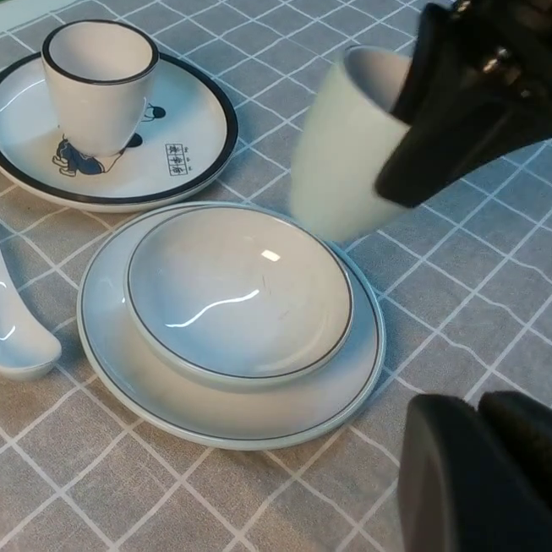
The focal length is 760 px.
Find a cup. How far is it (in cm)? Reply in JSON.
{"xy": [99, 56], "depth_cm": 52.6}
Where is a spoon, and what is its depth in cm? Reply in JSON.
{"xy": [20, 343], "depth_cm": 43.7}
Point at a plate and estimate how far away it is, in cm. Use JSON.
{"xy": [171, 161], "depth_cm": 55.8}
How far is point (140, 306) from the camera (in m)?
0.415
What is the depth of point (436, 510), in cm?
9.8
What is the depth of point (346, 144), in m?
0.326
